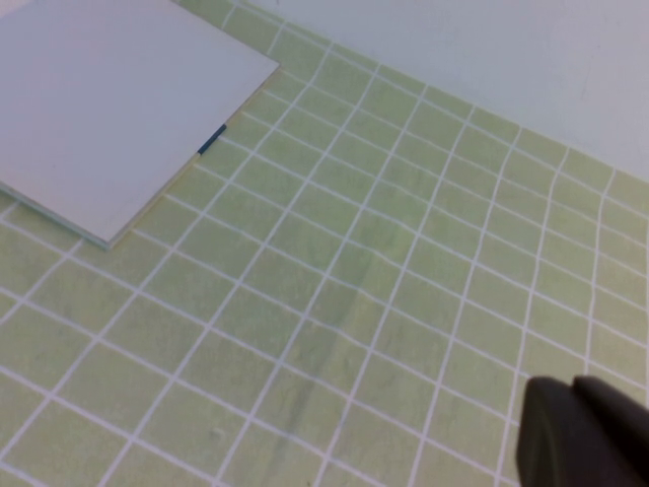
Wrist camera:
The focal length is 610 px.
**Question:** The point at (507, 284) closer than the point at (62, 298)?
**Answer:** No.

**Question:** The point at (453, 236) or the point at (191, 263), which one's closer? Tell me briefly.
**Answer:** The nearer one is the point at (191, 263).

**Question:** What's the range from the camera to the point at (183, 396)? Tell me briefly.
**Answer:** 34.2 centimeters from the camera.

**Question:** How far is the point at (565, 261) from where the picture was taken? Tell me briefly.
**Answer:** Looks like 51.0 centimeters.

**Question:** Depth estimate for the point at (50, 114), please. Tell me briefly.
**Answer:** Roughly 44.2 centimeters.

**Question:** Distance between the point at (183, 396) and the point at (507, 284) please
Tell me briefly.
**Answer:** It's about 26.2 centimeters.

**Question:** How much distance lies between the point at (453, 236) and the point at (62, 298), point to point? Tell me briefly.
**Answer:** 29.0 centimeters or so.

